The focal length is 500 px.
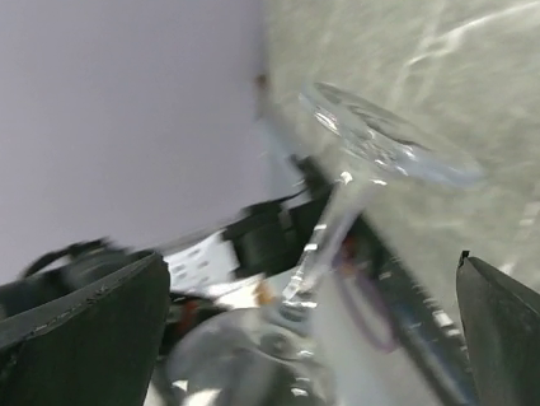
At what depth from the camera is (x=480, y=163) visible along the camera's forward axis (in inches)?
14.46

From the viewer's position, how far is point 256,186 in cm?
96.4

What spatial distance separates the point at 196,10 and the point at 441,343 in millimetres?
544

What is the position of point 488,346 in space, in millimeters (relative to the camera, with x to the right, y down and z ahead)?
(51, 34, 111)

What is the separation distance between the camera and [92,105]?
0.753 m

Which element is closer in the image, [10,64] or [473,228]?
[473,228]

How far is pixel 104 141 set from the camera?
796 mm

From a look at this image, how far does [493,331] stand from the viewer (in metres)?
0.108

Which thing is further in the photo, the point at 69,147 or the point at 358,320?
the point at 69,147

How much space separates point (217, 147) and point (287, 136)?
15.4cm

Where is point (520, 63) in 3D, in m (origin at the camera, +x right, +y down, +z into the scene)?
(0.160, -0.090, 0.302)

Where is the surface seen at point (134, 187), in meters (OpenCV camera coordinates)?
(-0.225, -0.026, 0.869)

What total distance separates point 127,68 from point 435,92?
0.488 metres

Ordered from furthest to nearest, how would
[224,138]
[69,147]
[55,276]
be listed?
1. [224,138]
2. [69,147]
3. [55,276]

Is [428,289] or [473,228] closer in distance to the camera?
[473,228]

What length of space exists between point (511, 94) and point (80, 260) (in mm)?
318

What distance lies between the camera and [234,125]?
0.863 metres

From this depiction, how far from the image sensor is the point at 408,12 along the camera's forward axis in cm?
39.9

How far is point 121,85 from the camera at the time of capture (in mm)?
750

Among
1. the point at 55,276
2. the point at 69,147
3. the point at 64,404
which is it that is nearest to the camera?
the point at 64,404

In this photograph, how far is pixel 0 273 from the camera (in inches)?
34.72

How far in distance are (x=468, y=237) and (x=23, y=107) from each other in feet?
2.007

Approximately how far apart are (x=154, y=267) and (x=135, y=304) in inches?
0.59
